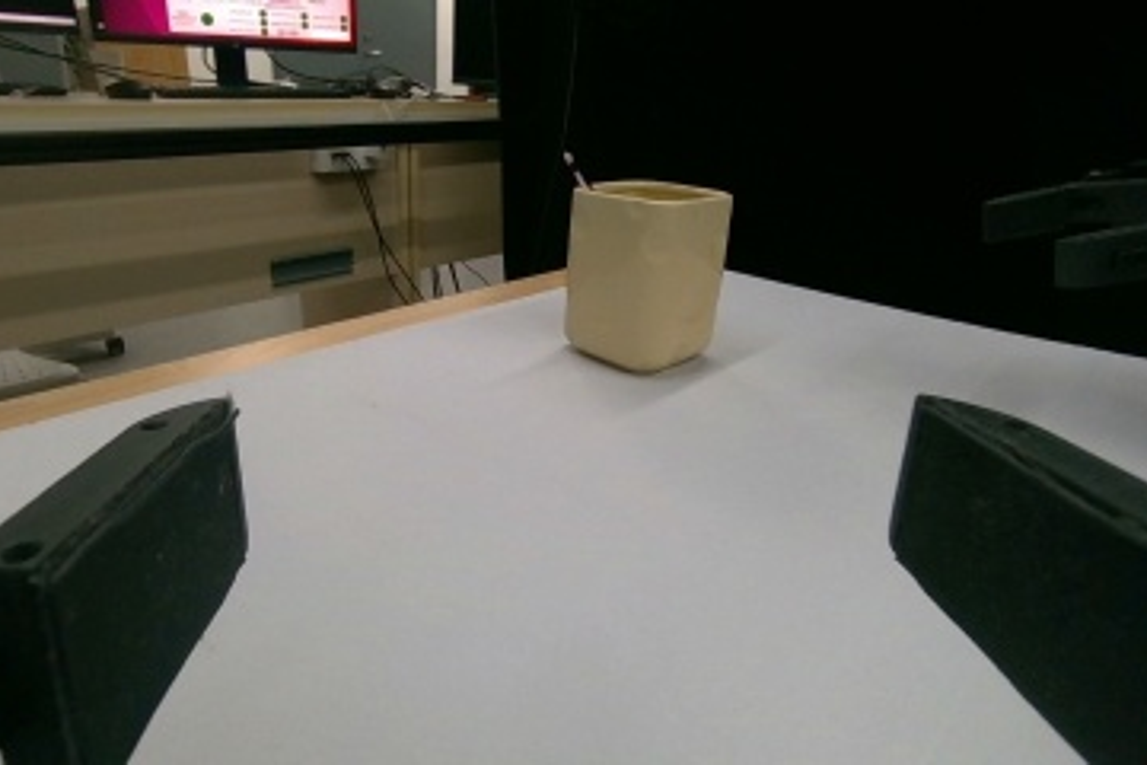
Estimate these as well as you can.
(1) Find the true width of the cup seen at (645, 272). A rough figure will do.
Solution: 4 inches
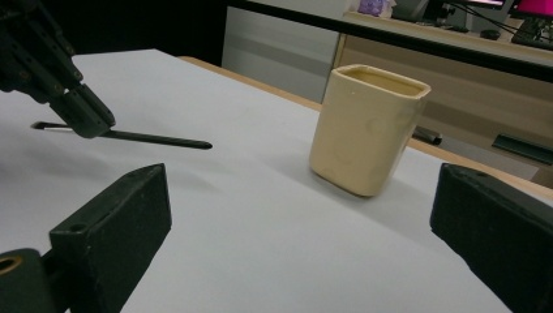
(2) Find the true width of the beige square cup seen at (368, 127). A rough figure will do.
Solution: 3 inches
